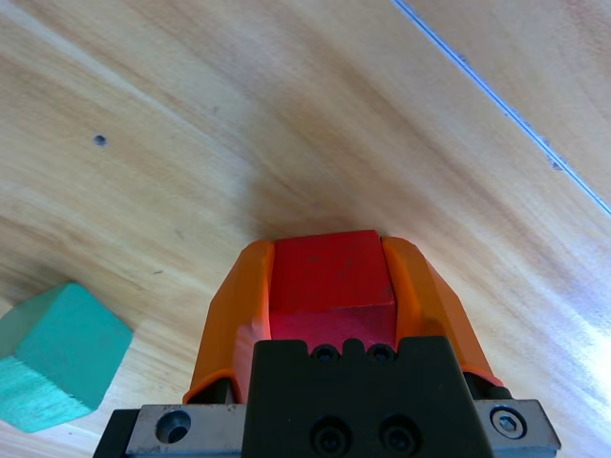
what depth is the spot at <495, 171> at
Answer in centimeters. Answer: approximately 12.9cm
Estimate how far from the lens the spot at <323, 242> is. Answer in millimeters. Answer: approximately 141mm
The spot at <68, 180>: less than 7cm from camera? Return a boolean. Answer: false
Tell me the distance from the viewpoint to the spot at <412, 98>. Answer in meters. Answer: approximately 0.116m
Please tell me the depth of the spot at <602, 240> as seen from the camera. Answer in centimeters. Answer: approximately 14.4cm
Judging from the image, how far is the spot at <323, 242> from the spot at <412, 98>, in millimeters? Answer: approximately 58mm
